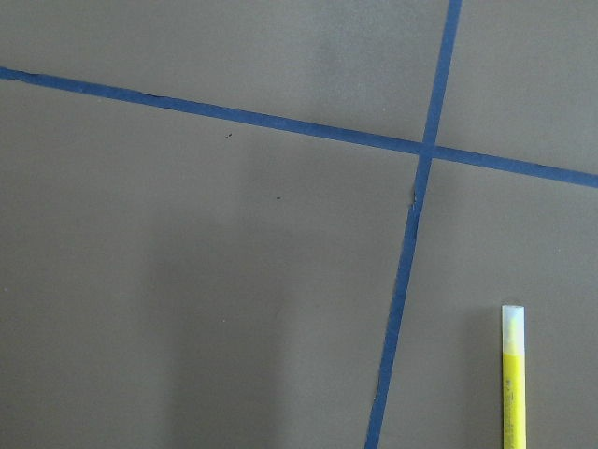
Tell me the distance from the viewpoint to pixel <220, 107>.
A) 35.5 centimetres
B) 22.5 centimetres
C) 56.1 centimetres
A
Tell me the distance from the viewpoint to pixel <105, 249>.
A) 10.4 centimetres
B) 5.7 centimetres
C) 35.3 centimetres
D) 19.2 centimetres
C
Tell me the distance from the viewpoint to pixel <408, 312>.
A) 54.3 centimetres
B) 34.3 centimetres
B
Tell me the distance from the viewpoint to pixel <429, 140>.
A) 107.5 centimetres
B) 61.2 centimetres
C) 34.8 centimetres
C
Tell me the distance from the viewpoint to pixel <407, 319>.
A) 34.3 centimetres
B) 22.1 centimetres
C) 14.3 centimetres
A
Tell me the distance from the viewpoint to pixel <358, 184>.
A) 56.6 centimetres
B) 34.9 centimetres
B
